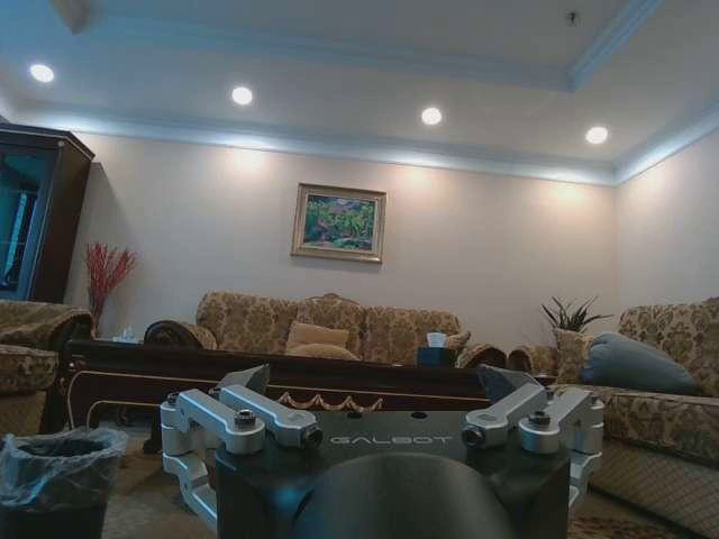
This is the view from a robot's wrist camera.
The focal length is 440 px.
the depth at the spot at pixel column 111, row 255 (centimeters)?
approx. 355.3 centimeters

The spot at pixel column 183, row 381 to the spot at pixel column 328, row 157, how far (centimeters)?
approx. 289.1 centimeters

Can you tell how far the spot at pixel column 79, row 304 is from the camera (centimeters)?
approx. 348.4 centimeters

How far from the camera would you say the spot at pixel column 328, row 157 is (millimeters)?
approx. 3977 millimeters

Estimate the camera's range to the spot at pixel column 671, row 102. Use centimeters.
approx. 322.1 centimeters

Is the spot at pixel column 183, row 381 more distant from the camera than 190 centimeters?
no

